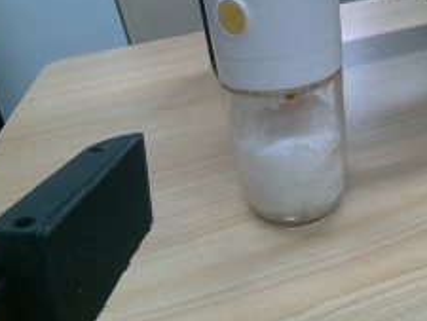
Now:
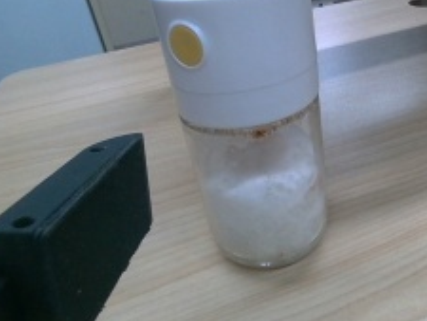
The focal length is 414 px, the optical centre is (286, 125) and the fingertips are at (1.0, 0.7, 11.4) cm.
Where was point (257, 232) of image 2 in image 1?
[284, 188]
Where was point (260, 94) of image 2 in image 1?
[293, 60]
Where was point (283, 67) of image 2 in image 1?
[313, 37]
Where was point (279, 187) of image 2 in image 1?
[306, 147]
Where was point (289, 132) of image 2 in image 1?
[315, 97]
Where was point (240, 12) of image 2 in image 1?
out of view
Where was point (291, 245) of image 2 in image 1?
[314, 202]
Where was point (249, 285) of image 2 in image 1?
[276, 238]
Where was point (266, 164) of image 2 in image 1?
[295, 126]
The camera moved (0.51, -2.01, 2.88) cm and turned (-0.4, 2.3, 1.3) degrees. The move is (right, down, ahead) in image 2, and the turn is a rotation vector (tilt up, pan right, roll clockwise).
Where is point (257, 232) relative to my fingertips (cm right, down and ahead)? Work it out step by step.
Match in image 1: (284, 188)
Lens distortion: small
With the camera's turn undone = (284, 188) rotated by (0.4, -2.3, -1.3) degrees = (269, 185)
Parallax in y = 185 - 232 = -47 px
Pixels from centre = 185 - 125 = 60 px
Depth = (focal length * move down - pixels from centre * move ahead) / parallax = (414 * (-2.01) - 60 * 2.88) / (-47) = (-832.14 - 172.8) / (-47) = -1004.94 / (-47) = 21.4 cm
Right of the camera = (x - centre x) * depth / focal length = (257 - 286) * 21.4 / 414 = -1.5 cm
Down from the camera = (y - centre y) * depth / focal length = (232 - 125) * 21.4 / 414 = 5.5 cm
Offset = (right, down, depth) - fingertips = (-1.5, 5.5, 21.4) - (1.0, 0.7, 11.4) = (-2.5, 4.8, 10.0) cm
Is that point where the fingertips would close? no
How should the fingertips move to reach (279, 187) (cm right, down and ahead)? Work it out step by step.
Match in image 1: (306, 147)
Lens distortion: small
With the camera's turn undone = (306, 147) rotated by (0.4, -2.3, -1.3) degrees = (290, 144)
Parallax in y = 144 - 187 = -43 px
Pixels from centre = 144 - 125 = 19 px
Depth = (focal length * move down - pixels from centre * move ahead) / parallax = (414 * (-2.01) - 19 * 2.88) / (-43) = (-832.14 - 54.72) / (-43) = -886.86 / (-43) = 20.6 cm
Right of the camera = (x - centre x) * depth / focal length = (279 - 286) * 20.6 / 414 = -0.3 cm
Down from the camera = (y - centre y) * depth / focal length = (187 - 125) * 20.6 / 414 = 3.1 cm
Offset = (right, down, depth) - fingertips = (-0.3, 3.1, 20.6) - (1.0, 0.7, 11.4) = (-1.3, 2.4, 9.2) cm
Is that point where the fingertips would close? no
